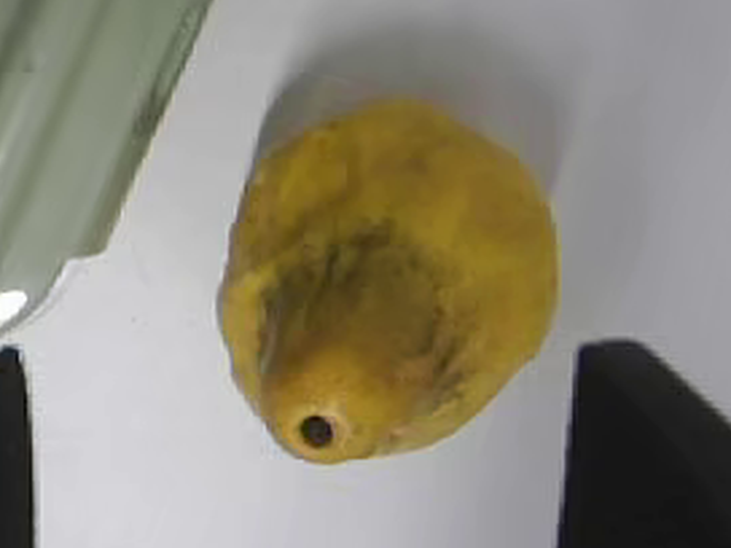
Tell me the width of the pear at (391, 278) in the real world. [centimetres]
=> 6.7cm
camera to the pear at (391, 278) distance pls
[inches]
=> 9.1in
